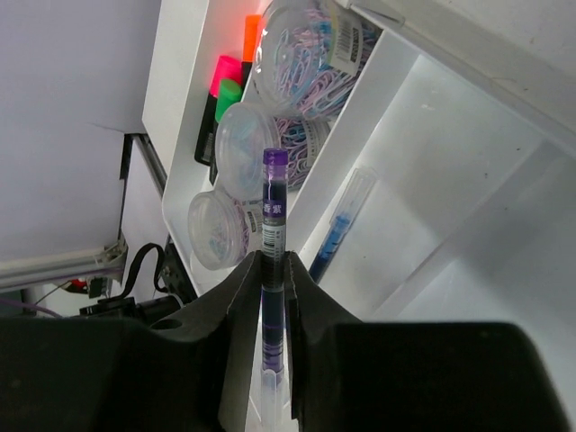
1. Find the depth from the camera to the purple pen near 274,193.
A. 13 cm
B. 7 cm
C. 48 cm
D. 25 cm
A. 13 cm
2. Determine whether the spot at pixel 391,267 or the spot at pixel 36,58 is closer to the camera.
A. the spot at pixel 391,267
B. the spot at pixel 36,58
A. the spot at pixel 391,267
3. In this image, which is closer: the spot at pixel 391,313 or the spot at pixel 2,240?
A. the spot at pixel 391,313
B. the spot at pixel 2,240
A. the spot at pixel 391,313
